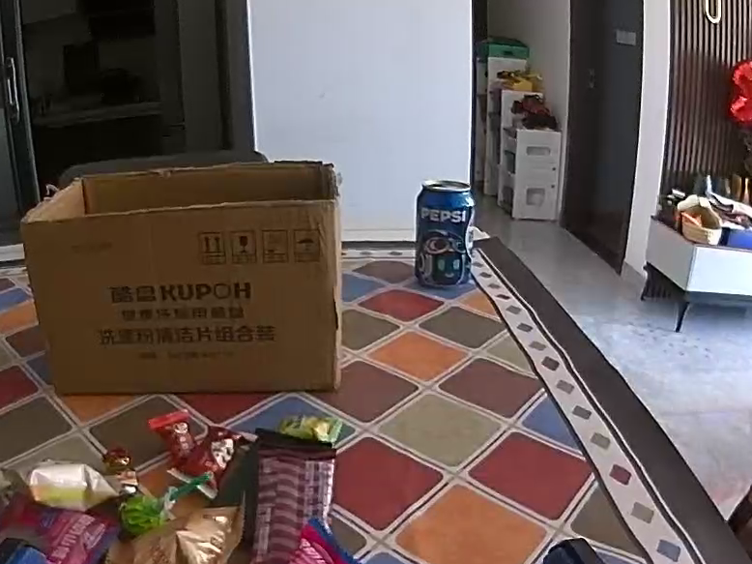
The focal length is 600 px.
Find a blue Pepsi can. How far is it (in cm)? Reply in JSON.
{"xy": [444, 206], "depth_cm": 58.7}
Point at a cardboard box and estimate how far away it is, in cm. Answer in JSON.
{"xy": [170, 281], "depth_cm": 40.8}
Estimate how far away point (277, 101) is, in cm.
147.5
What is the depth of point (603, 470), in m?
0.351
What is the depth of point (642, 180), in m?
2.360
